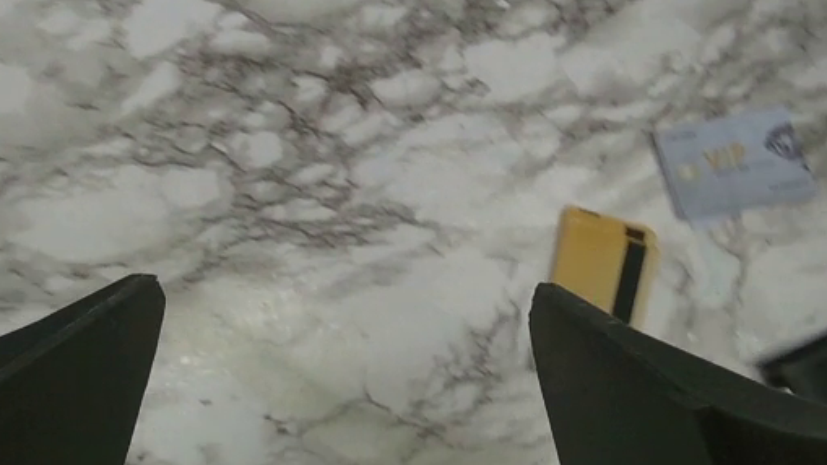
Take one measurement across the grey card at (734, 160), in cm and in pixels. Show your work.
Actual size ≈ 5.5 cm
Opposite edges: (725, 117), (744, 208)
Size in pixels = sqrt((744 - 725)^2 + (208 - 117)^2) = 93 px
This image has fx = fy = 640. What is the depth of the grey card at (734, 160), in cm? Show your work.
Distance = focal length * actual size / size in pixels = 640 * 5.5 / 93 = 37.8 cm
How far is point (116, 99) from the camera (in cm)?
36.1
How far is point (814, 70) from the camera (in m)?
0.40
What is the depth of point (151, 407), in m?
0.33
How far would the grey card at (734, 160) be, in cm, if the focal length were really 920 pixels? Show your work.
Distance = focal length * actual size / size in pixels = 920 * 5.5 / 93 = 54.4 cm
